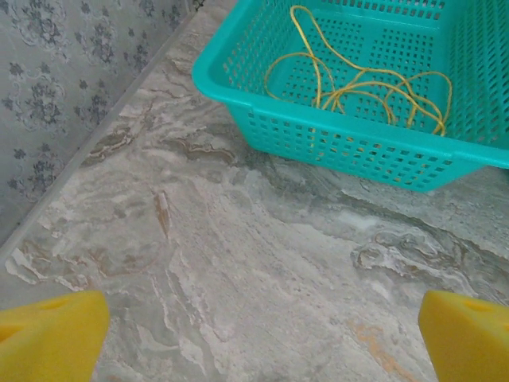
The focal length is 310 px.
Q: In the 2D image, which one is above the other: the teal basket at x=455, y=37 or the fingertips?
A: the teal basket at x=455, y=37
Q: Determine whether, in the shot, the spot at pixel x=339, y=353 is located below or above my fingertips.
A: below
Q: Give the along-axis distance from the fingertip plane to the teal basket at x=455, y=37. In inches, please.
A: 14.5 inches
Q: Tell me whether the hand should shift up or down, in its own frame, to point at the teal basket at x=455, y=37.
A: up
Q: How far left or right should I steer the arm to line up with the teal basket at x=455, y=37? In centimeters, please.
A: 24.2 centimeters right
